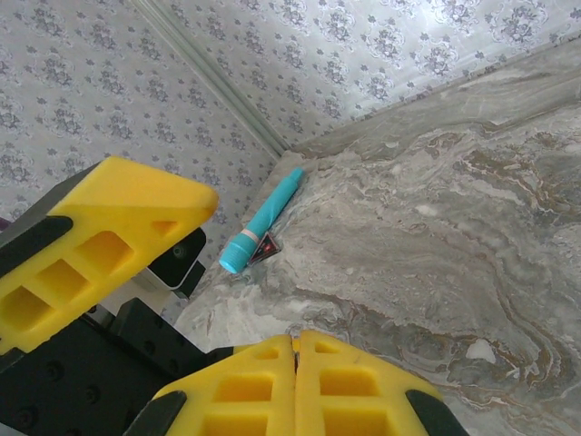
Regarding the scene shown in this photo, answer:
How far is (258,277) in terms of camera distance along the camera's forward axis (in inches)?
21.94

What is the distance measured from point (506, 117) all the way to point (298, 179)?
351 millimetres

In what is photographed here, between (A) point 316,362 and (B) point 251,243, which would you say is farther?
(B) point 251,243

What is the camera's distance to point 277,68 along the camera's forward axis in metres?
0.724

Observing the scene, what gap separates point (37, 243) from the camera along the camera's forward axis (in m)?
0.079

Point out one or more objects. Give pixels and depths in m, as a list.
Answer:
- patterned wall [363,54]: 0.614 m

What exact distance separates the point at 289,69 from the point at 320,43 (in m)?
0.097

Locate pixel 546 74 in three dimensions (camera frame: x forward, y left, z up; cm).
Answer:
(42.8, -31.0, 17.5)

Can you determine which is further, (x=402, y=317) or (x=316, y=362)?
(x=402, y=317)

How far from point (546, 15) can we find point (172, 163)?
653 mm

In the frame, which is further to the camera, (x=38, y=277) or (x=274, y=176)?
(x=274, y=176)

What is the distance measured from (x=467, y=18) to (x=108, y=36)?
628mm

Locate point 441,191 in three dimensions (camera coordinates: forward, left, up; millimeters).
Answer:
(415, -176, 32)

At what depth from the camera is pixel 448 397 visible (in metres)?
0.266

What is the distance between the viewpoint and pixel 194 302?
2.118 feet

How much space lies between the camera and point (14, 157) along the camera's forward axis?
1.823 feet

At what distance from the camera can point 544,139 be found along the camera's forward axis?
0.366 metres

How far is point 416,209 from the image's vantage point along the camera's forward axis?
425 mm
